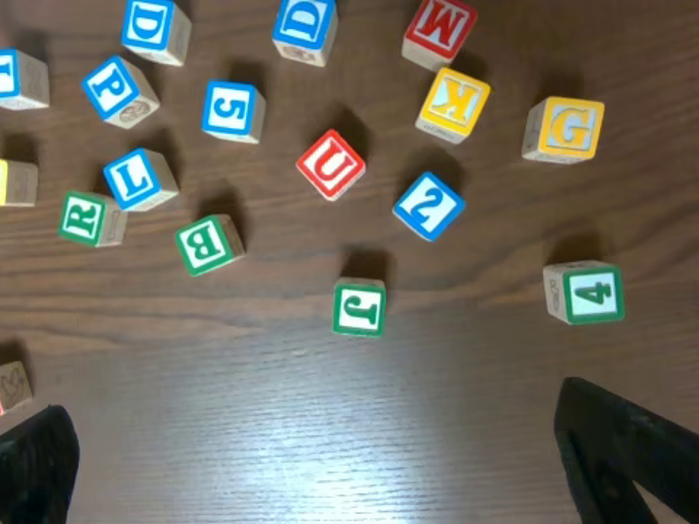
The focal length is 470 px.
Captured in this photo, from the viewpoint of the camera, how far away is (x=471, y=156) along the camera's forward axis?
30.2 centimetres

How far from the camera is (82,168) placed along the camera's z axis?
311 mm

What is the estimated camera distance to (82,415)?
328mm

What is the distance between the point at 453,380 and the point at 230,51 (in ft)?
0.85

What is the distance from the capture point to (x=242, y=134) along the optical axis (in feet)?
0.90

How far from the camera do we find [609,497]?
8.7 cm

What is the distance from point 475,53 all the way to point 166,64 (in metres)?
0.20

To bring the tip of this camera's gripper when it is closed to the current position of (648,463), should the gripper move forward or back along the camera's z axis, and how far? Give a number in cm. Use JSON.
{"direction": "back", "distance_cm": 1.9}

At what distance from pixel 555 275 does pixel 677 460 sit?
0.747 ft

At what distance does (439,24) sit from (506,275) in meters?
0.15

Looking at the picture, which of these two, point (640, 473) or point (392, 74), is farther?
point (392, 74)

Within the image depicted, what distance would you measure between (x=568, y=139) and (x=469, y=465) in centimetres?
21.1

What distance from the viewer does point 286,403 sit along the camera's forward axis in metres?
0.32

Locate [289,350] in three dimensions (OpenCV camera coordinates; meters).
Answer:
(-0.041, 0.059, 0.317)

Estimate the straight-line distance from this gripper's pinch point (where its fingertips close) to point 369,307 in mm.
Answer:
189

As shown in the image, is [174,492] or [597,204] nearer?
[597,204]

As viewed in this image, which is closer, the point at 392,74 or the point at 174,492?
the point at 392,74

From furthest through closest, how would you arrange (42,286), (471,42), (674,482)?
(42,286), (471,42), (674,482)

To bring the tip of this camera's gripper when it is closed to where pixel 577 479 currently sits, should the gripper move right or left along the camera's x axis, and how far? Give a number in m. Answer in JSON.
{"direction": "right", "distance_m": 0.053}

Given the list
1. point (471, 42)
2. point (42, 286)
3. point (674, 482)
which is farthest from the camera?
point (42, 286)

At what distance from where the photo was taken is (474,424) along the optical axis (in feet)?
1.04

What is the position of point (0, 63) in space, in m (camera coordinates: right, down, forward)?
(-0.222, -0.127, 0.276)

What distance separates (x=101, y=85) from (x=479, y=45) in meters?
0.23

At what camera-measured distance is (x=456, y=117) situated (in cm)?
26.9

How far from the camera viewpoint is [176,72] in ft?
0.99

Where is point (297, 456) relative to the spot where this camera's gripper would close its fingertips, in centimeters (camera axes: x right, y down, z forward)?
(-2.6, 10.0, 22.9)

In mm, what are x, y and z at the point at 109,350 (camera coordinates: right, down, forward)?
(-172, 63, 322)
